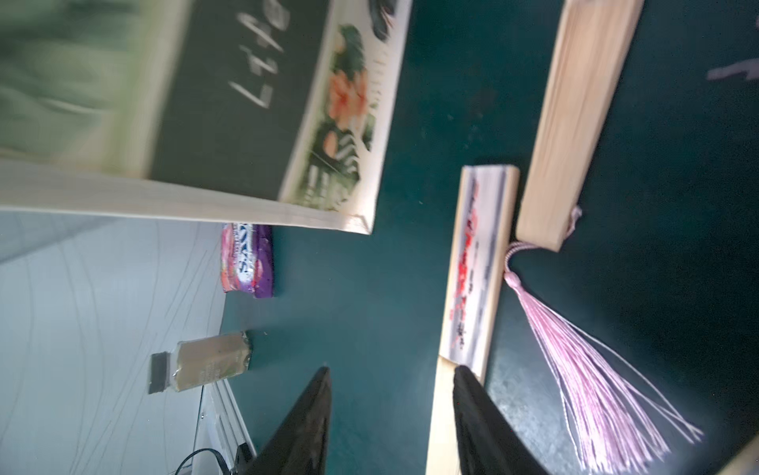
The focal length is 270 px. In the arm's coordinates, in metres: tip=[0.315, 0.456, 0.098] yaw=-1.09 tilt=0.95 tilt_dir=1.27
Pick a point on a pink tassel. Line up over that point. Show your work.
Pink tassel: pixel (620, 441)
Going straight down, the gripper lands at: (477, 349)
Error right in the image ≈ 0.057 m
Error up in the image ≈ -0.025 m
Image right, in the arm's axes = (cos(yaw), sin(yaw)) = (cos(-1.09), sin(-1.09)) = (0.462, -0.887)
Image up, in the arm's axes = (-sin(yaw), cos(yaw)) = (0.887, 0.462)
Move = error right · image right + error up · image up = 0.057 · (0.462, -0.887) + (-0.025) · (0.887, 0.462) = (0.004, -0.062) m
Target = tip + move = (0.315, 0.456) + (0.004, -0.062) = (0.319, 0.394) m
Distance to move = √(0.004² + (-0.062)²) = 0.062 m
Lined up before the move (within 0.02 m)? 0.062 ≥ 0.02, so no
